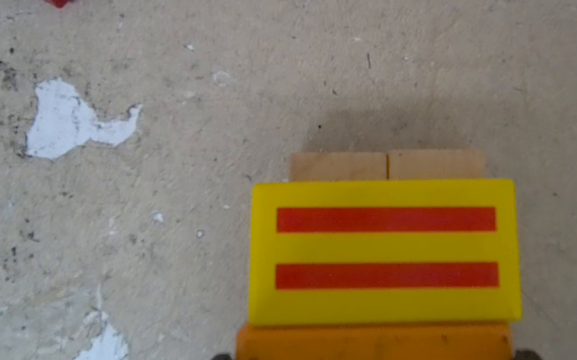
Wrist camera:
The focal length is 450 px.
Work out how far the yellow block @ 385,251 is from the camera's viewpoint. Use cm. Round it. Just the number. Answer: 10
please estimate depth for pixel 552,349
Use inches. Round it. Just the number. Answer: 5
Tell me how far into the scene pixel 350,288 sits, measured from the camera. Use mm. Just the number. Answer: 96
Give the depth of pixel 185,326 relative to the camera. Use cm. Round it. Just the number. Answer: 13
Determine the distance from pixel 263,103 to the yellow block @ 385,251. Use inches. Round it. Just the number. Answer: 2
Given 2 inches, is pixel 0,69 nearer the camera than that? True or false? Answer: False
